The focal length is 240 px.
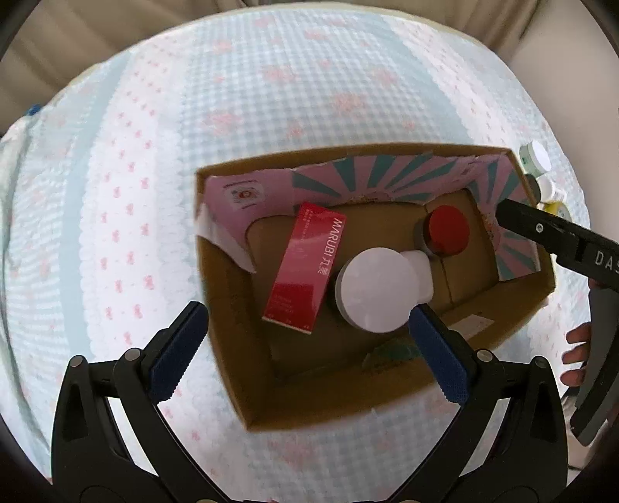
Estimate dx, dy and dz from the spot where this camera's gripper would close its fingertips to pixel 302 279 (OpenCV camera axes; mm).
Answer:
(-5, -3, 58)

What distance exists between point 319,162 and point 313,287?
0.096 m

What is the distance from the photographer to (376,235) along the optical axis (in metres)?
0.242

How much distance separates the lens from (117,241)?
8.31 inches

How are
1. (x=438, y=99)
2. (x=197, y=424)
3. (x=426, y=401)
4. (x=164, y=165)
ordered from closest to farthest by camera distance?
(x=197, y=424)
(x=426, y=401)
(x=164, y=165)
(x=438, y=99)

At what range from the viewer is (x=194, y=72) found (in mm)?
280

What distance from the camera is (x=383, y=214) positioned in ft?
0.814

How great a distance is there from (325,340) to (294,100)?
11.39 inches

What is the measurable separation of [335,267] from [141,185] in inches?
9.74

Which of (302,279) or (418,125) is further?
(418,125)

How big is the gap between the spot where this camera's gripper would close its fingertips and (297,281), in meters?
0.058

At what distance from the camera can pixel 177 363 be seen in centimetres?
7.3

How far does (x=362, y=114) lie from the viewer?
28.1 cm

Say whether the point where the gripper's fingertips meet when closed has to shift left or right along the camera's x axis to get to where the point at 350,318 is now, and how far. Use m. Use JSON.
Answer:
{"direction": "right", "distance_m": 0.032}

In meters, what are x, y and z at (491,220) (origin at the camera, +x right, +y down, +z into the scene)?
(0.225, -0.025, 0.229)

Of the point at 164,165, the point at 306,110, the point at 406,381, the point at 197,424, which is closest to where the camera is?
the point at 406,381

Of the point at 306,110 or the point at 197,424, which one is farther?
the point at 306,110

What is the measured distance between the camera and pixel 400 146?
6.34 inches

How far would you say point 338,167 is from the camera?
0.561ft

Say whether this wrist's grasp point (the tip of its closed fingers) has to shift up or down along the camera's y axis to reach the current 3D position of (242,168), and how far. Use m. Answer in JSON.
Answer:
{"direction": "up", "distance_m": 0.084}

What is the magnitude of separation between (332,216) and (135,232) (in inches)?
8.49

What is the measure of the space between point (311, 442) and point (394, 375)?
0.131 meters

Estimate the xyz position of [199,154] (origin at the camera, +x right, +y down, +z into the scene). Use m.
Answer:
(-0.129, -0.101, 0.246)

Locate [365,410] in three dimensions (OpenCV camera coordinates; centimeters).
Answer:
(3.4, 10.1, 11.2)

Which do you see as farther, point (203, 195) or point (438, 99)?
point (438, 99)

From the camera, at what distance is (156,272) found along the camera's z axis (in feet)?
0.687

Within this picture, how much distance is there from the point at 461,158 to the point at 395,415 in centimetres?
27.3
